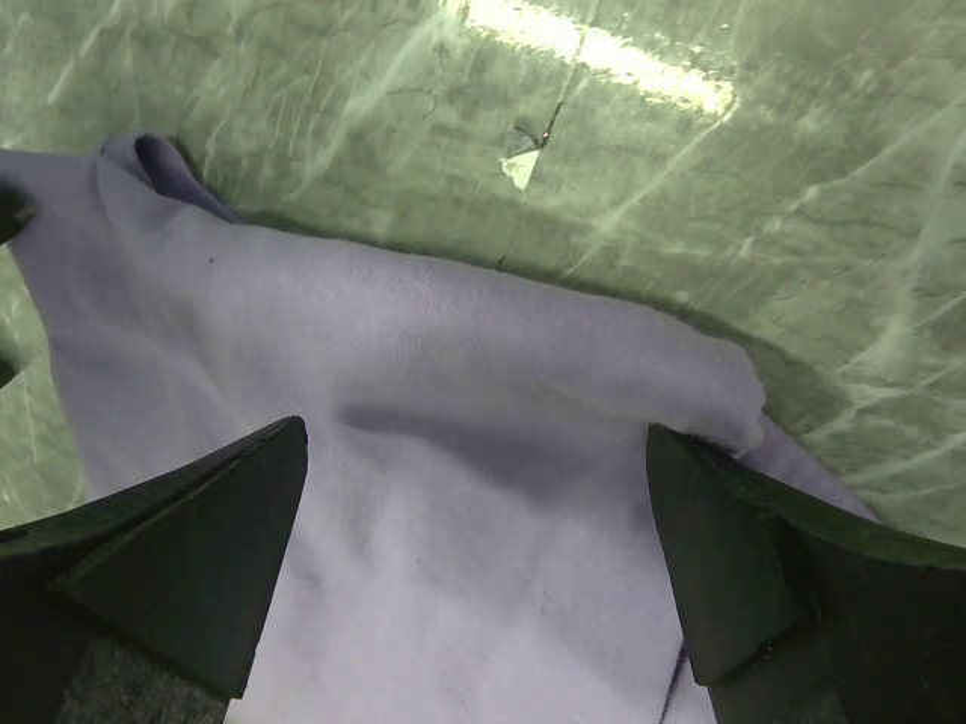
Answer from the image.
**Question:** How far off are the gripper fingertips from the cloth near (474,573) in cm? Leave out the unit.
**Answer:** 5.9

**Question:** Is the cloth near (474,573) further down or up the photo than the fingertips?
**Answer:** down

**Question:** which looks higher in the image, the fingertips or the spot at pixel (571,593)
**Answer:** the fingertips

